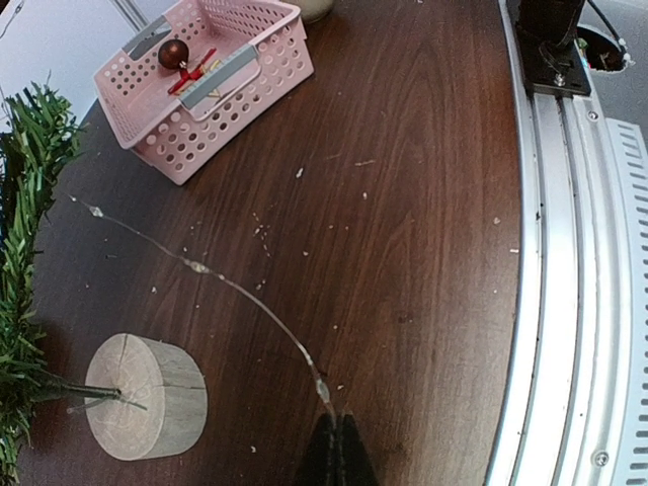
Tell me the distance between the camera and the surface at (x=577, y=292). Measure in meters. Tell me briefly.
Close to 0.190 m.
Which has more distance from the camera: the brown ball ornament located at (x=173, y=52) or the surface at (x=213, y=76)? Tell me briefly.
The brown ball ornament located at (x=173, y=52) is more distant.
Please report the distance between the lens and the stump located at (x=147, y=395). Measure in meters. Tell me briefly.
Its depth is about 0.191 m.
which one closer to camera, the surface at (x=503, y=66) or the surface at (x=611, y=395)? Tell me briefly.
The surface at (x=611, y=395) is in front.
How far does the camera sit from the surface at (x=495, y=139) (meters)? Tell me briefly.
Estimated at 0.250 m.
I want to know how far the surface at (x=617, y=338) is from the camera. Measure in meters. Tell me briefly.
Maybe 0.168 m.
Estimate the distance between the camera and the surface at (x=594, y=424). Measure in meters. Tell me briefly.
That's 0.153 m.
